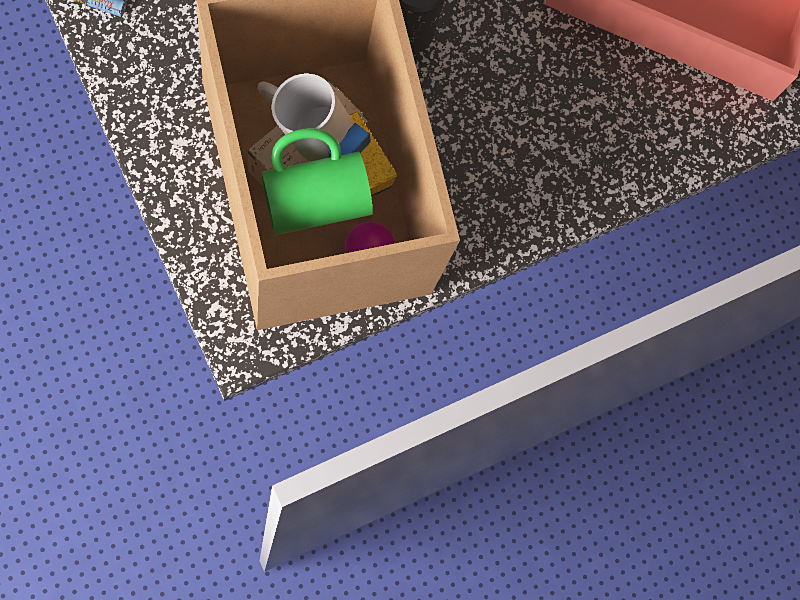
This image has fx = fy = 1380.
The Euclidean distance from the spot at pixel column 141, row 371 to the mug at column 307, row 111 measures 3.4 feet.
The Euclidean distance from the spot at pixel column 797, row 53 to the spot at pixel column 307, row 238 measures 2.0 feet.
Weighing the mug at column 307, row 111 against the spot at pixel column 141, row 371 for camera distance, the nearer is the mug at column 307, row 111.
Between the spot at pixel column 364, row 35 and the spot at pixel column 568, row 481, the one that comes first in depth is the spot at pixel column 364, row 35.
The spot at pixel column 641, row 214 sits 5.3 feet from the camera.
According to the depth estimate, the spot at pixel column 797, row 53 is 5.3 feet from the camera.
